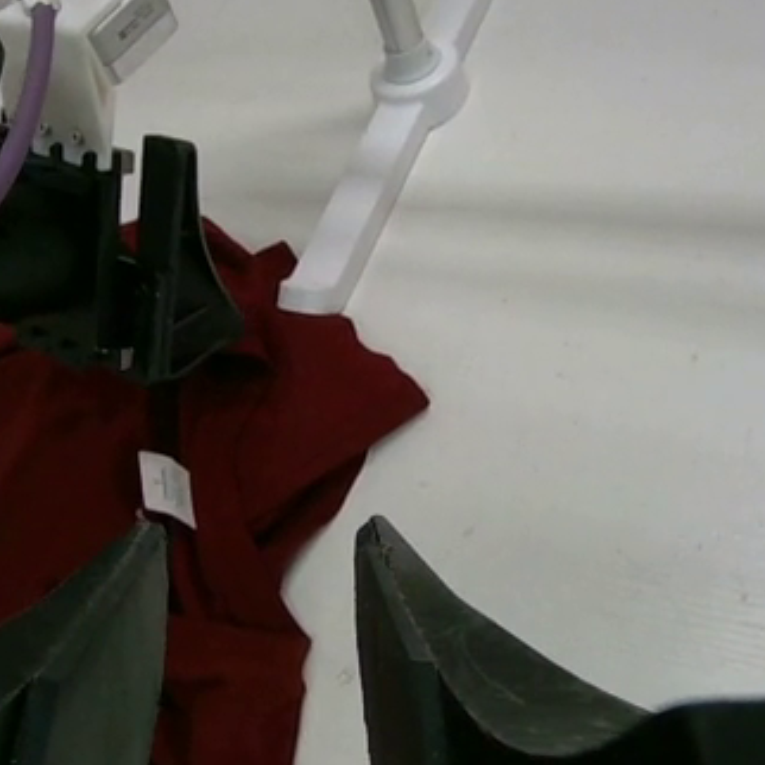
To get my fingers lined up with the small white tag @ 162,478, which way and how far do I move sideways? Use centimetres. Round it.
Close to 5 centimetres left.

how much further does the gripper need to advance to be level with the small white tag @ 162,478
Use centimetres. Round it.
It's 18 centimetres.

